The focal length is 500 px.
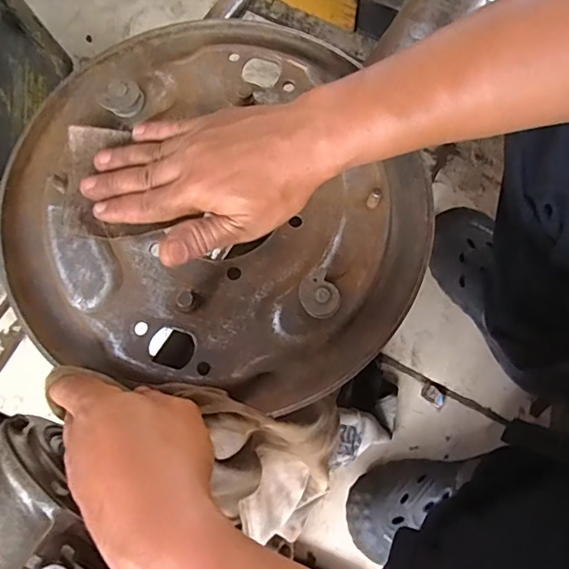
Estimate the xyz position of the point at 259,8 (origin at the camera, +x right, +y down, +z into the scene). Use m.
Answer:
(-0.041, -0.461, 0.809)

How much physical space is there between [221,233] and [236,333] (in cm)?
7.0

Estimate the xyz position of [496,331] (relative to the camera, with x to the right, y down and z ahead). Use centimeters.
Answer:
(23.9, 5.2, 55.5)

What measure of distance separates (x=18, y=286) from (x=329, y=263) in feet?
0.702

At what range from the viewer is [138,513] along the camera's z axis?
0.229 meters

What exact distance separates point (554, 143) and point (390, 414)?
0.430 m

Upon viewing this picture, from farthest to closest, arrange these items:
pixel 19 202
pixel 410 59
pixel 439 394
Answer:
pixel 439 394 > pixel 19 202 > pixel 410 59

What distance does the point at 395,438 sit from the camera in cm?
66.7

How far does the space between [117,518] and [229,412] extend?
4.09 inches

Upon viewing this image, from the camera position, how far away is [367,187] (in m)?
0.360

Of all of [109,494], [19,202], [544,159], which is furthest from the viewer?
[19,202]

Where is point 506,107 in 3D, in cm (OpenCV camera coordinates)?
(13.0, -10.3, 27.8)

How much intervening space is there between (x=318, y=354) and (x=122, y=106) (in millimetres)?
228

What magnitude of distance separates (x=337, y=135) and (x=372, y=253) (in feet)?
0.304

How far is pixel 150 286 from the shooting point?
0.350m

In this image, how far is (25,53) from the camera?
65.5 centimetres

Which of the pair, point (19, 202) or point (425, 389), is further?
point (425, 389)

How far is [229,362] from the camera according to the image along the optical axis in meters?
0.339

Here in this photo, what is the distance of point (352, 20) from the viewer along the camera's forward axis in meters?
0.652

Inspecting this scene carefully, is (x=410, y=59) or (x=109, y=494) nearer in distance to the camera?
(x=109, y=494)

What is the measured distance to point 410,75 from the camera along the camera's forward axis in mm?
278

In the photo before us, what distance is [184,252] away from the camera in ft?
1.019
